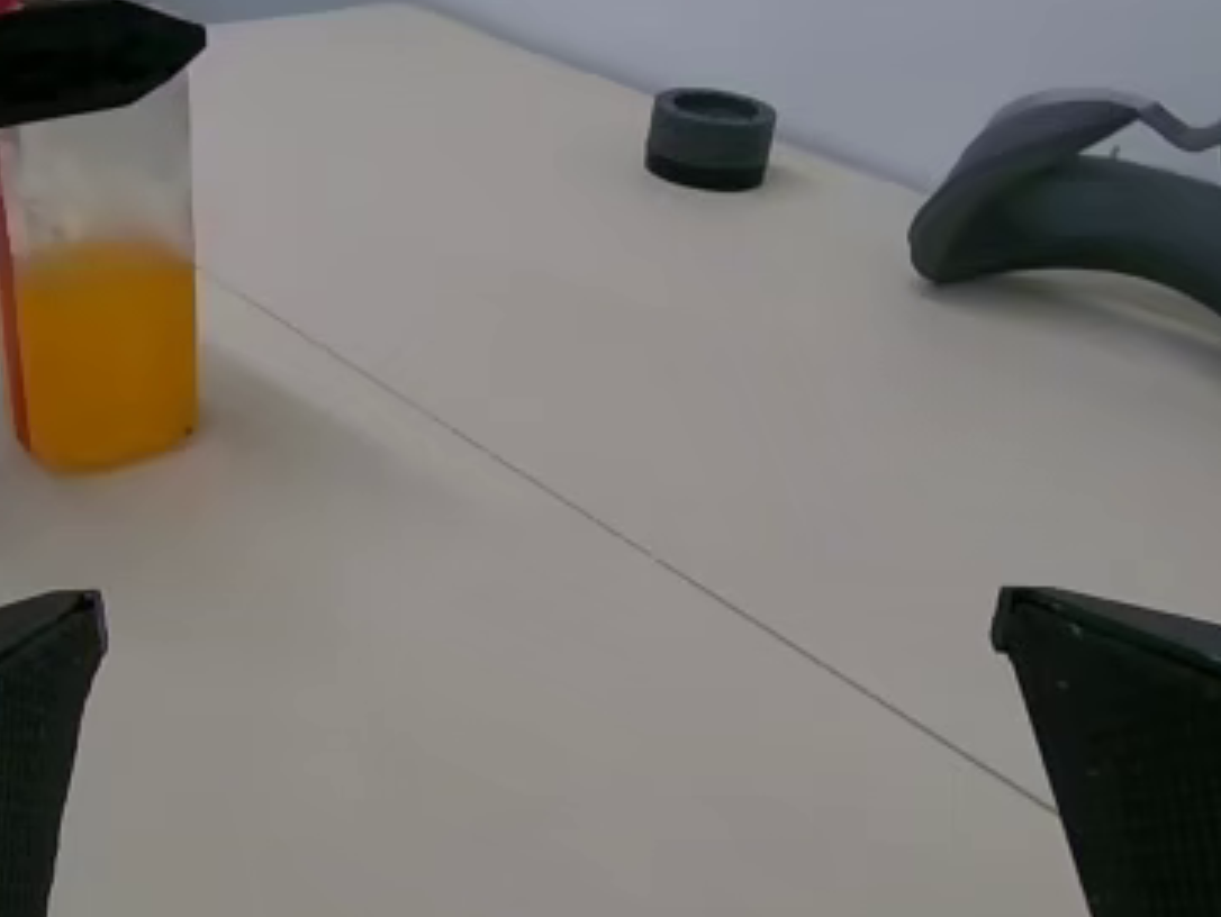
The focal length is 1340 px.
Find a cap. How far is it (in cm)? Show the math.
Location: (710, 143)
Edges: (653, 131), (770, 148)
Size in pixels = sqrt((770 - 653)^2 + (148 - 131)^2) = 118 px
Actual size ≈ 5.9 cm
Depth = focal length * actual size / size in pixels = 1340 * 5.9 / 118 = 67.0 cm
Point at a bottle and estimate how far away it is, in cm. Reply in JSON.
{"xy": [86, 200], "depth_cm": 35.9}
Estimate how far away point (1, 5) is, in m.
0.321
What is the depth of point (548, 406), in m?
0.465
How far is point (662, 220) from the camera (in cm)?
63.1
